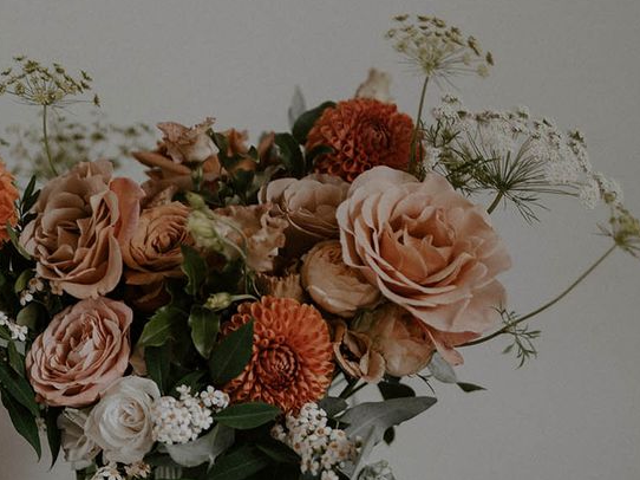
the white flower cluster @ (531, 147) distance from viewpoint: 920 millimeters
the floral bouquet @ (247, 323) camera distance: 873 millimeters
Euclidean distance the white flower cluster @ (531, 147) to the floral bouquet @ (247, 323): 227 millimeters
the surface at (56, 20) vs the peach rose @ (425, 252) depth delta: 394 millimeters
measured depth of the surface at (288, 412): 890 millimeters
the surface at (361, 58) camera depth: 1280 millimeters
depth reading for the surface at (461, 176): 952 millimeters
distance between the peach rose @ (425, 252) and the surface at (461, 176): 102 millimeters
